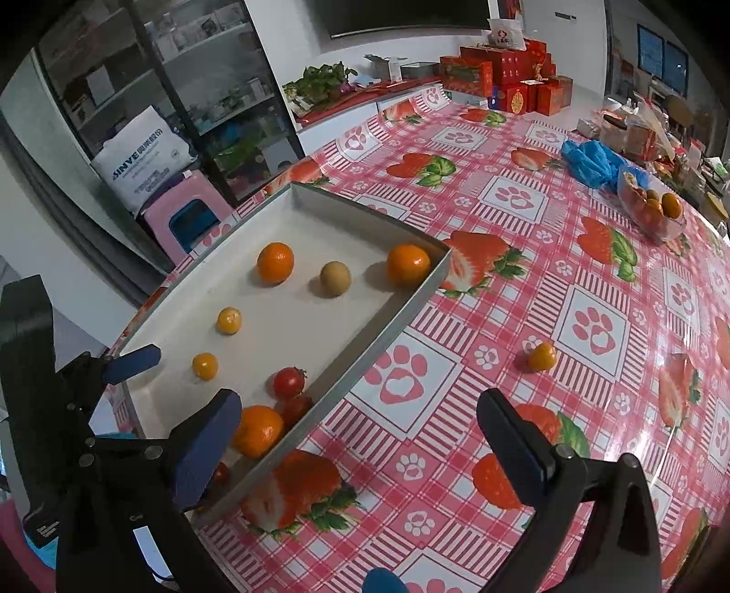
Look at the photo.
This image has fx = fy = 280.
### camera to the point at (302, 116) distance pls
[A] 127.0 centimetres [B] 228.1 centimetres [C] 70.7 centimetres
[A]

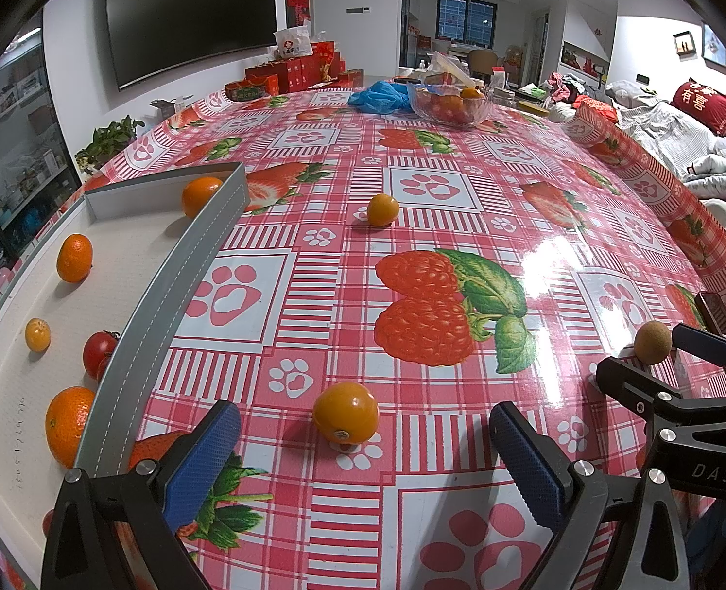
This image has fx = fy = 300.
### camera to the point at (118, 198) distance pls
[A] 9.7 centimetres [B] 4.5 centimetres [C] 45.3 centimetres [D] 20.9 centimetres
[D]

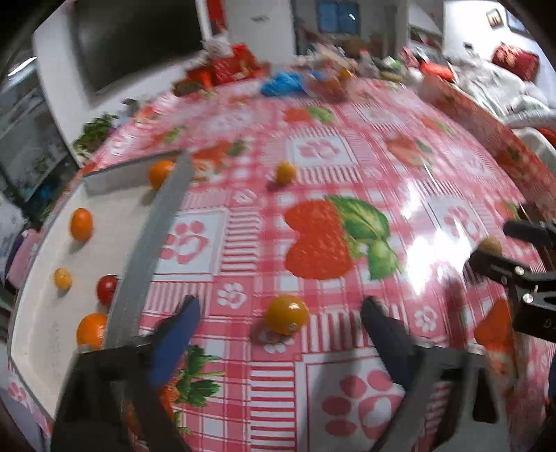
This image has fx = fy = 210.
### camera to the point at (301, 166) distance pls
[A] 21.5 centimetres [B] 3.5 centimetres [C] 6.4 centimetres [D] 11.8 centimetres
[A]

